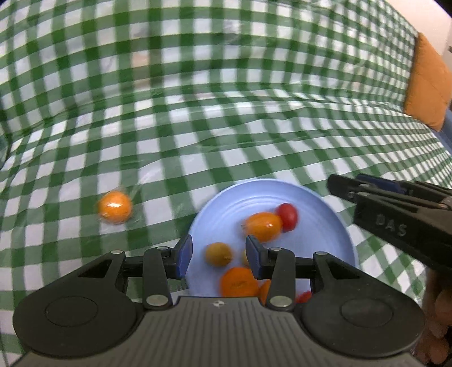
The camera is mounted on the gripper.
**Is the small round yellow fruit at (219, 253) too wide for a parallel gripper with a 1 cm stroke? Write 1 for yes and 0 for no.**
1

**Relative to the camera, is the small round yellow fruit at (219, 253) closer or farther than the green checked cloth at (170, 102)?**
closer

**in the photo, does the small round yellow fruit at (219, 253) have to go down or up to get to the green checked cloth at (170, 102)?**
up

**When the small round yellow fruit at (219, 253) is moved to the orange at (115, 205), does it go right or left in the photo?**
left

**Which way must the pale blue round plastic plate at (319, 231) move to reach the green checked cloth at (170, 102), left or right?**
left

**In the image, going from the pale blue round plastic plate at (319, 231) to the green checked cloth at (170, 102), is the direction up or down?**
up

**From where the camera sits, is the pale blue round plastic plate at (319, 231) farther or closer than the green checked cloth at (170, 102)?**
closer

